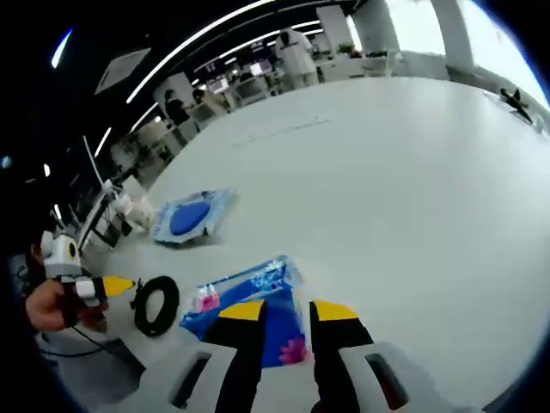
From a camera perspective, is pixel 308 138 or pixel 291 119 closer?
pixel 308 138

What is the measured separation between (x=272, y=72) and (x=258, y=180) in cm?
310.1

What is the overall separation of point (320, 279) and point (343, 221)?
72 mm

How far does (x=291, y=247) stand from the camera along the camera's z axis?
8.02 inches

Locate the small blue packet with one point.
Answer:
[249,297]

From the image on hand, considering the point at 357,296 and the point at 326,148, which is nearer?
the point at 357,296

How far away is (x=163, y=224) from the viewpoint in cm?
33.7

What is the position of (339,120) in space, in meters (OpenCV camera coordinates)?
(0.135, -0.224, 0.379)

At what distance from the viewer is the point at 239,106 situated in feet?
8.430

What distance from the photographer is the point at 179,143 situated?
3.073 m

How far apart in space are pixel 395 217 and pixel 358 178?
0.082m

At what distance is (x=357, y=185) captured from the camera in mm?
229

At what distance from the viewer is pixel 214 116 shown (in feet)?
7.530

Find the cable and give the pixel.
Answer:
[155, 303]

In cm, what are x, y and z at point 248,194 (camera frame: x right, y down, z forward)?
(-5.8, -3.3, 30.2)

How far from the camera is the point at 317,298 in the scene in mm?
155

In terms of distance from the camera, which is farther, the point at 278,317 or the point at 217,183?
the point at 217,183

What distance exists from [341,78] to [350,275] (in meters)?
3.147

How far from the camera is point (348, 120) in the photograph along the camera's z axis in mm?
371

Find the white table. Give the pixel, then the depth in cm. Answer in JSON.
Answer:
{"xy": [387, 189], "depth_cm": 20.6}
